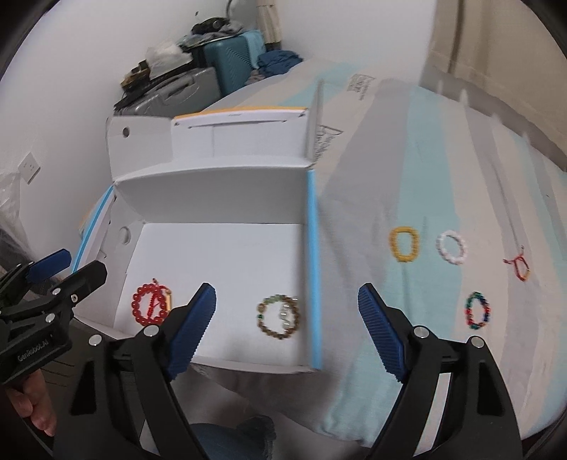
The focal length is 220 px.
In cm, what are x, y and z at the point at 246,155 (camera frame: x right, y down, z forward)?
(-10.1, -17.5, 48.1)

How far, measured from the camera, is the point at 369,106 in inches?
26.89

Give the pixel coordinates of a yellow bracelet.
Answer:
[404,244]

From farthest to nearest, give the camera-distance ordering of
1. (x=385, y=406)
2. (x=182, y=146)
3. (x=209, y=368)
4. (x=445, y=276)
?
1. (x=182, y=146)
2. (x=445, y=276)
3. (x=209, y=368)
4. (x=385, y=406)

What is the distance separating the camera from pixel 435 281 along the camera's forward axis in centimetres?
29.0

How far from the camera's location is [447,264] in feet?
0.994

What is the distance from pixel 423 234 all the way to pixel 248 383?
37.4 centimetres

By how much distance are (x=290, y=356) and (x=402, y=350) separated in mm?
223

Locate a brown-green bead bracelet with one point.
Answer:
(280,317)

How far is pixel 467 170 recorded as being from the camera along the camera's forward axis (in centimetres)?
46.9

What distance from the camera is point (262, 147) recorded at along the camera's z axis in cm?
47.4

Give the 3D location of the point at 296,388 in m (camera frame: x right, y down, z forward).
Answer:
(0.009, 0.201, 0.226)

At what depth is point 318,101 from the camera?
0.812 ft

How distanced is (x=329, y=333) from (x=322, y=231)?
16.1cm

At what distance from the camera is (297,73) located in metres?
0.874

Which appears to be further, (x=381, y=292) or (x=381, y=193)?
(x=381, y=193)

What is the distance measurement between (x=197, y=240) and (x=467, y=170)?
2.369ft

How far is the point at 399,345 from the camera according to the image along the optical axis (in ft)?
0.213

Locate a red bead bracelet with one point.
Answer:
(151, 306)

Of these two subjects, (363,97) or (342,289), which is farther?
(363,97)
